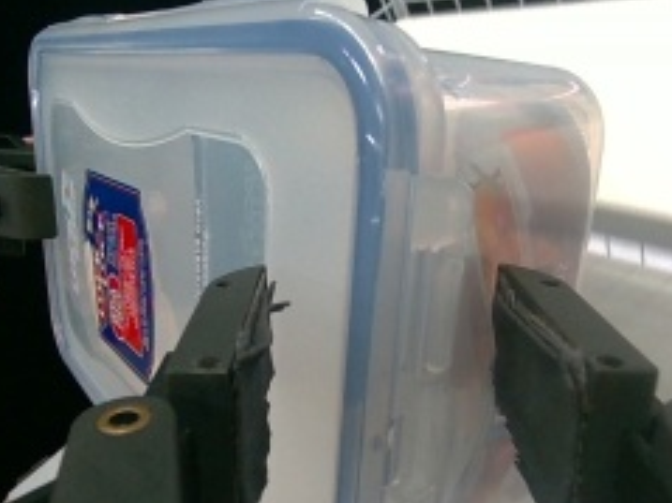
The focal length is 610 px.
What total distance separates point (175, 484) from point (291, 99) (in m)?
0.063

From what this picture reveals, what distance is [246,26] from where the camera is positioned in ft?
0.344

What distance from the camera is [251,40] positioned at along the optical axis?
105mm

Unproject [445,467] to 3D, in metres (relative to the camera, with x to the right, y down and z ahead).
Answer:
(0.018, 0.035, 0.098)

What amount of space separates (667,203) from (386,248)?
1.467ft

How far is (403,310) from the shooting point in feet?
0.284

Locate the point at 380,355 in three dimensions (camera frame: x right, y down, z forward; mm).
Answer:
(6, 15, 87)

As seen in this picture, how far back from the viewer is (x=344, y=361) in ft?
0.298

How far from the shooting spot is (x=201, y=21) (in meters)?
0.127

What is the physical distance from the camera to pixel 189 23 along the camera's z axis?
135mm

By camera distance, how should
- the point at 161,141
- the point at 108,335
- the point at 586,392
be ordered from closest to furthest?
the point at 586,392 → the point at 161,141 → the point at 108,335

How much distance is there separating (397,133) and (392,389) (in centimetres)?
3.6

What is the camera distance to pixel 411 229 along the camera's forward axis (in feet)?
0.277

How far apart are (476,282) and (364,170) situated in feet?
0.091

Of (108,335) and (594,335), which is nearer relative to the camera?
(594,335)

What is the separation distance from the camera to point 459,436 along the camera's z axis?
100mm

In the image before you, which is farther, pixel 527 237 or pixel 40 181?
pixel 40 181
